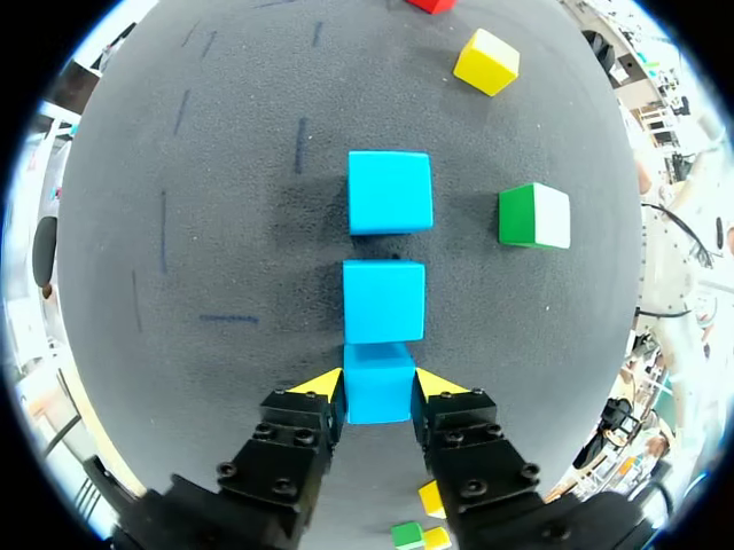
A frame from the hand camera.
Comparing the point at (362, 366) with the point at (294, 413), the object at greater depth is the point at (362, 366).
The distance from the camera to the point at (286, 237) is 10.7 cm.
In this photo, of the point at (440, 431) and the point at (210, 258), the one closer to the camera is the point at (440, 431).
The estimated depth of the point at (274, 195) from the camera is 10.3 cm.
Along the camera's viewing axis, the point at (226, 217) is 10.0 cm out.
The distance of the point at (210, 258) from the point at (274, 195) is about 4.7 cm.
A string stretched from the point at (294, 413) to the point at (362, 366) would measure 3.5 cm.
